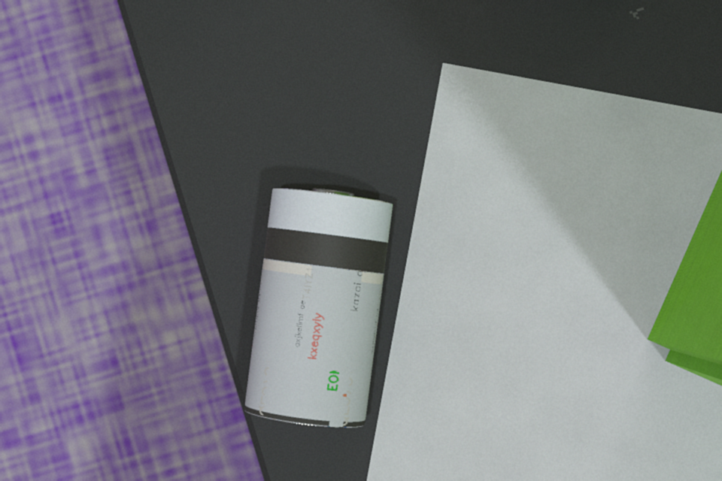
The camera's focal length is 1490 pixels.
The scene depth at the point at (326,364) is thirty-nine centimetres.
Between the battery seen at (318,307) and the point at (14,114), the distance is seventy-eight centimetres.
The z-distance from the camera to the battery seen at (318,307) is thirty-nine centimetres.
From the viewpoint of this photo, the point at (236,425) is one hundred twelve centimetres away.
The camera is separated from the point at (258,199) by forty-two centimetres.
The camera sees the point at (14,114) at a depth of one hundred twelve centimetres.
Between the point at (356,270) and the point at (698,328), the distance is nine centimetres.
